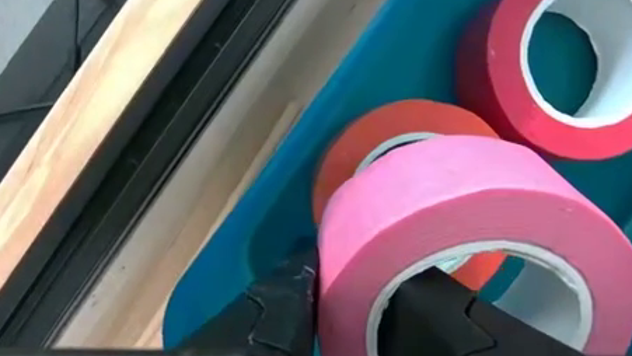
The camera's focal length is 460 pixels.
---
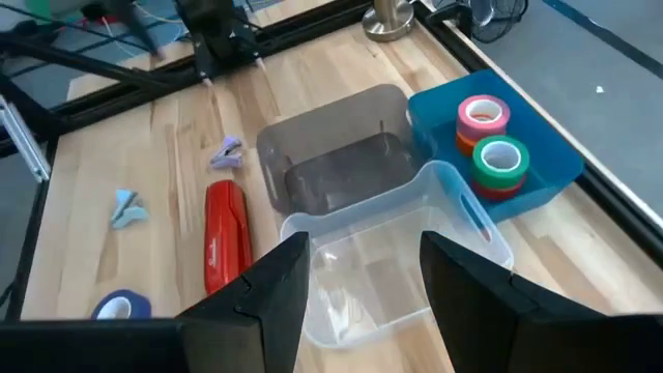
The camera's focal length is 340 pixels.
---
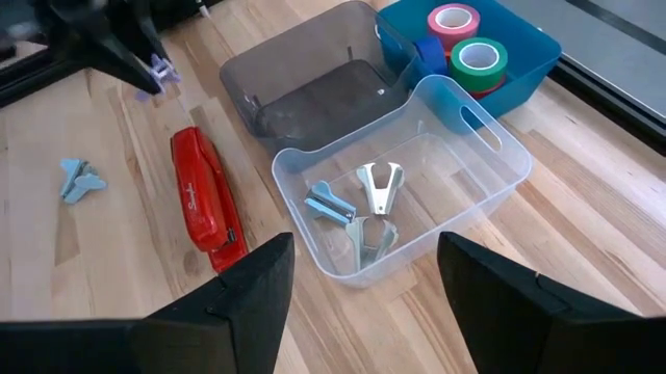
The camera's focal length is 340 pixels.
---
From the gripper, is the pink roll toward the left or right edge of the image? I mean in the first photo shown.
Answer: Right
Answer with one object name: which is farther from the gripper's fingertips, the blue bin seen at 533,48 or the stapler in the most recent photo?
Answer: The blue bin
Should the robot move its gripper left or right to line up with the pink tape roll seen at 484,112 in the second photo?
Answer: Right
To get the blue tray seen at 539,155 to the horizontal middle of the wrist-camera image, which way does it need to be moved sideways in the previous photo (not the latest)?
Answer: Left
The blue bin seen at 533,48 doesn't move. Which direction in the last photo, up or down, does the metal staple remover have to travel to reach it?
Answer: Up
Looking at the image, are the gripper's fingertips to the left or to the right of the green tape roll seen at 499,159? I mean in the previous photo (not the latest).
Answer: Left
